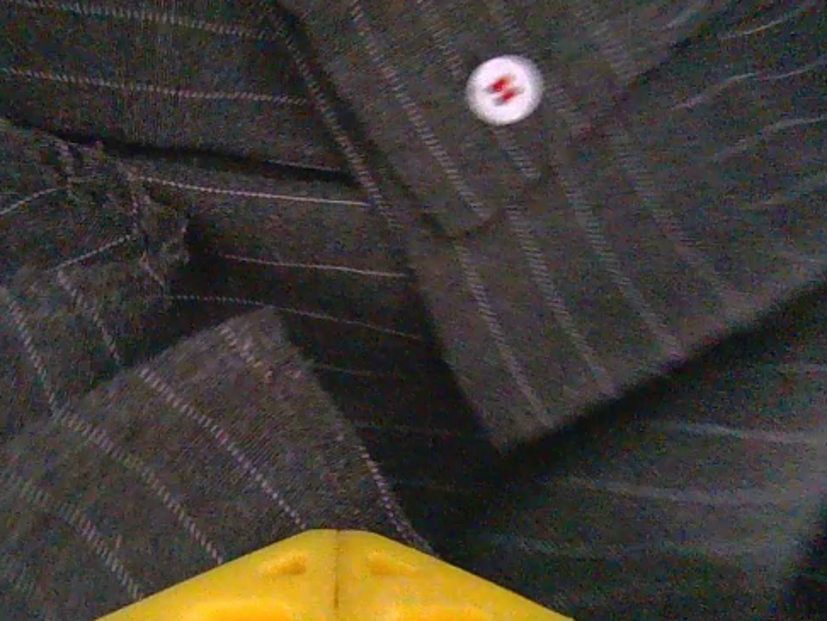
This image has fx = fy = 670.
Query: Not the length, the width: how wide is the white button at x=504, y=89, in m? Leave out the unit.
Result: 0.013
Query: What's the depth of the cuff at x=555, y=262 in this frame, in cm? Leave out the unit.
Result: 11.3
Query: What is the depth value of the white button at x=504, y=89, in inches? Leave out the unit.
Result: 4.4
